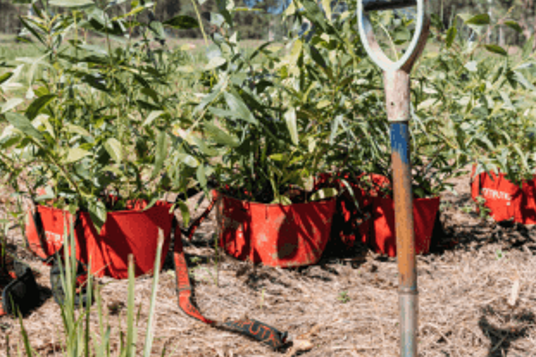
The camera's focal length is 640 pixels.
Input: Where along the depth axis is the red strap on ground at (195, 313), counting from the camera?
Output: 4.3 ft
